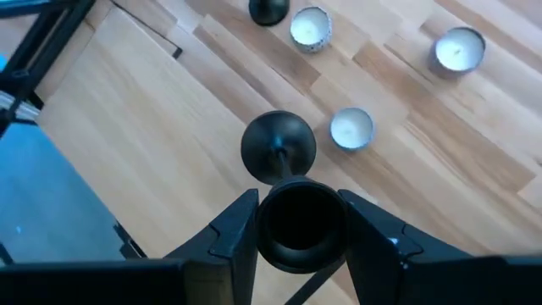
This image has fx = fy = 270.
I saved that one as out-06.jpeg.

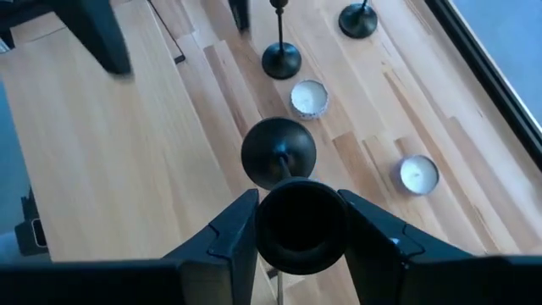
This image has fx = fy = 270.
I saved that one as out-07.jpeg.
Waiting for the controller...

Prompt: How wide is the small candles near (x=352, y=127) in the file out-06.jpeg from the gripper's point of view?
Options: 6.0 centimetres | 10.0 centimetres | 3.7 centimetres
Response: 6.0 centimetres

